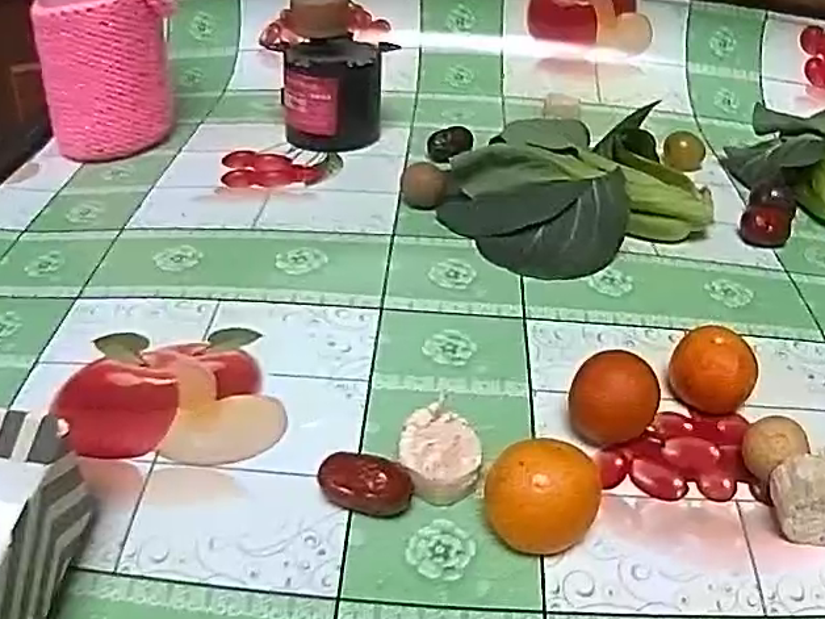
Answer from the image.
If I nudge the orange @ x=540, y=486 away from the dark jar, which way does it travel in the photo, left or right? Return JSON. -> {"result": "right"}
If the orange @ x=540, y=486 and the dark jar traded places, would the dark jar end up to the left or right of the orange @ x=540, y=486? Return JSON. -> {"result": "right"}
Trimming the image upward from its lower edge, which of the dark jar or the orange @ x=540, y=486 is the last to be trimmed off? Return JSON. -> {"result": "the dark jar"}
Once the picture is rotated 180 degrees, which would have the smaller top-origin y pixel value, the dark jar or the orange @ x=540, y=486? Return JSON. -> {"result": "the orange"}
